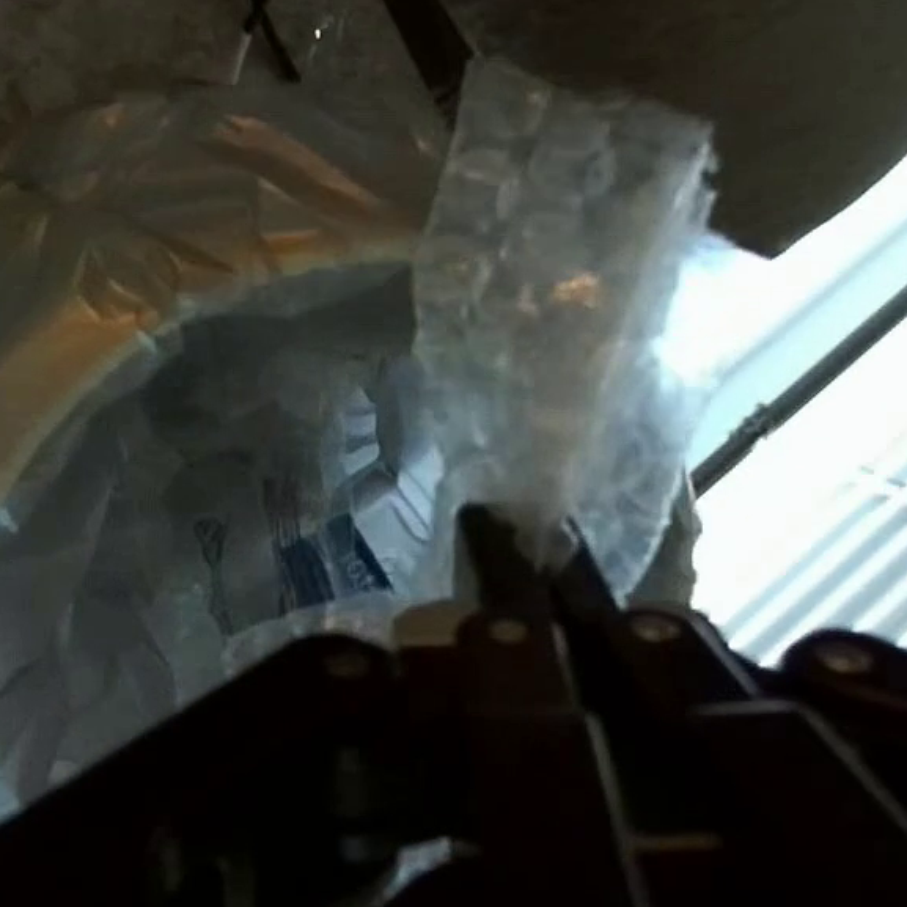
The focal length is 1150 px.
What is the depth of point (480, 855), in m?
0.086
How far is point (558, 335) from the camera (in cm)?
16.5
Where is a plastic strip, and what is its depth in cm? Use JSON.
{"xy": [550, 283], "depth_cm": 16.6}
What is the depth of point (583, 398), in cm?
16.3
